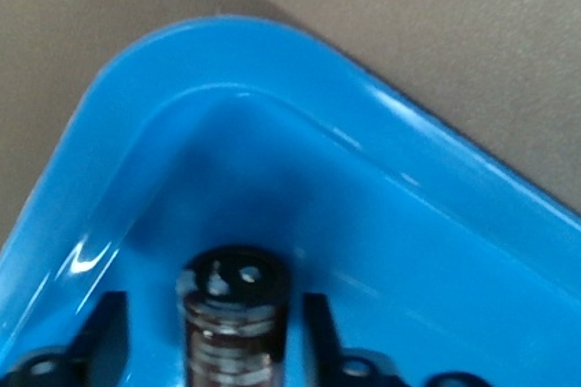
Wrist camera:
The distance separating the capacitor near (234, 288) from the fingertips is 3.7 cm.
